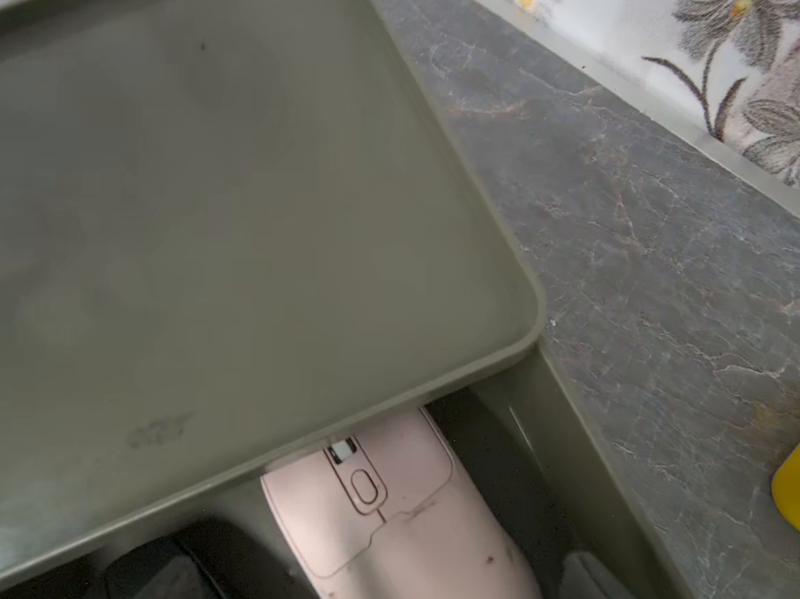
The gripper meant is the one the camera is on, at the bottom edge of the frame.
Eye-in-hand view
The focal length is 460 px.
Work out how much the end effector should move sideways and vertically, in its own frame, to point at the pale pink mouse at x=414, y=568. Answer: Right: 1.2 centimetres and down: 2.6 centimetres.
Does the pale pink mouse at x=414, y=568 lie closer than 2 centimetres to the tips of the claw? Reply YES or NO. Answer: NO.
